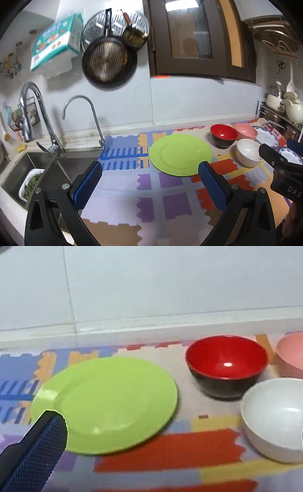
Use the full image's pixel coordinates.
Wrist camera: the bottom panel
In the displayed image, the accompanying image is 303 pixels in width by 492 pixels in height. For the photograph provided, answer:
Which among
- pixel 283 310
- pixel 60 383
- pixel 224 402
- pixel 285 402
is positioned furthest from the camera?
pixel 283 310

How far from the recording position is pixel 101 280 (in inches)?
20.42

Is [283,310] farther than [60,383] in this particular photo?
Yes

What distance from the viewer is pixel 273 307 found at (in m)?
0.56

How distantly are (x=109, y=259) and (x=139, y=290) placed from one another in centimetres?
8.3

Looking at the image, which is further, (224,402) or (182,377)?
(182,377)

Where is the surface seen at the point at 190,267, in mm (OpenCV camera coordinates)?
(70, -186, 508)

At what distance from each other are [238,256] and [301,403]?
30.1 cm

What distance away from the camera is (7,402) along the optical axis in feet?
1.50

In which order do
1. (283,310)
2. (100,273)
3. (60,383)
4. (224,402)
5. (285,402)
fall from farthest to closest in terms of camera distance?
1. (283,310)
2. (100,273)
3. (60,383)
4. (224,402)
5. (285,402)

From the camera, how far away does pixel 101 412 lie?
0.42 metres

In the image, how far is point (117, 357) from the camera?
516mm

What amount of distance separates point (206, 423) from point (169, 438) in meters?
0.06

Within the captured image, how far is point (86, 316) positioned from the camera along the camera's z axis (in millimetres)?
557

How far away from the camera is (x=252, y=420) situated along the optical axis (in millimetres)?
341

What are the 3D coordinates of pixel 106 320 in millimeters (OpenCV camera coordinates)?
(-89, -94, 562)

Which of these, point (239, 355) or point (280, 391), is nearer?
point (280, 391)

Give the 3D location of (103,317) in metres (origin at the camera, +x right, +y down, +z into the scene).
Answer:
(-0.095, -0.099, 0.559)

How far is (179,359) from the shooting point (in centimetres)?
51.8

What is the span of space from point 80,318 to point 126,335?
0.323ft

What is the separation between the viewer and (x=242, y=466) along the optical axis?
12.44 inches

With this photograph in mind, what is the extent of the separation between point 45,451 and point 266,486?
0.27 m

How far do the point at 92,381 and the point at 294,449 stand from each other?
12.91 inches
